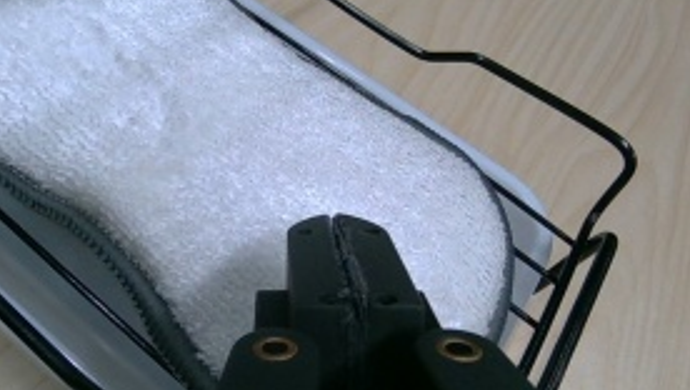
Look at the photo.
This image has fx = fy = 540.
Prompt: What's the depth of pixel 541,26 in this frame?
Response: That's 304 mm.

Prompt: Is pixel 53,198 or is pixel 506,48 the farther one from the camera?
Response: Pixel 506,48.

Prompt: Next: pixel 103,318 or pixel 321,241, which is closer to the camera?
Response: Looks like pixel 321,241.

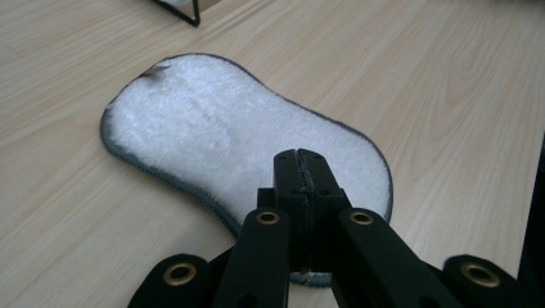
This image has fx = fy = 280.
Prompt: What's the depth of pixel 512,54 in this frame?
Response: That's 260 mm.

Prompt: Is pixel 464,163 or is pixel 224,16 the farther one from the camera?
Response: Pixel 224,16.

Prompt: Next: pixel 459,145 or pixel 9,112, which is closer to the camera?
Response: Looks like pixel 9,112.

